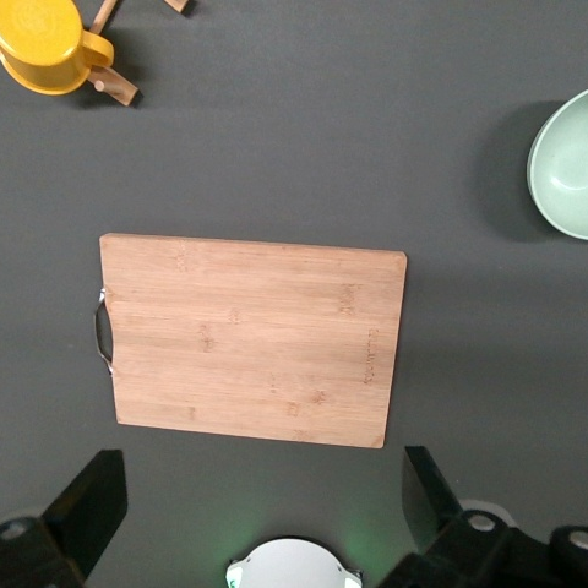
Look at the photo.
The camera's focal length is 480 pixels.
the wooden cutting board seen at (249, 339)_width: 32.3 cm.
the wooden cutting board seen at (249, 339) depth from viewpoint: 53.5 cm.
